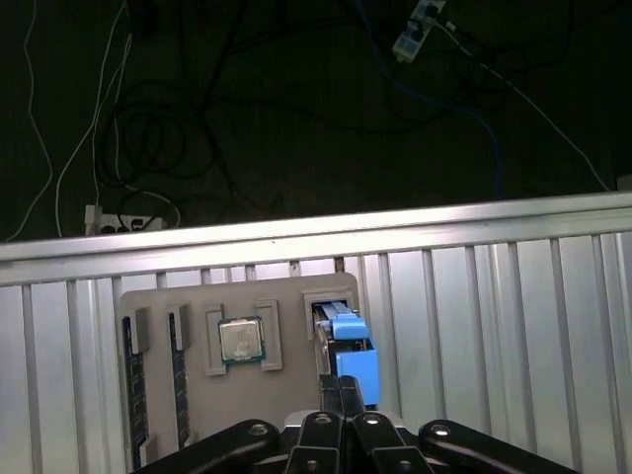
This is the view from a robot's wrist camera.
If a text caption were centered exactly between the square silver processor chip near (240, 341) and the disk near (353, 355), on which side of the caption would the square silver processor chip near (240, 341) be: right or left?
left
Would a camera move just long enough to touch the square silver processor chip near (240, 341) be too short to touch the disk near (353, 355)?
no
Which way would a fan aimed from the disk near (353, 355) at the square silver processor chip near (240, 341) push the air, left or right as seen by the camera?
left
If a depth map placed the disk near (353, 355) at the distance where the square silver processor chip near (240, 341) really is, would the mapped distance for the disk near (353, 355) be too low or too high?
too high
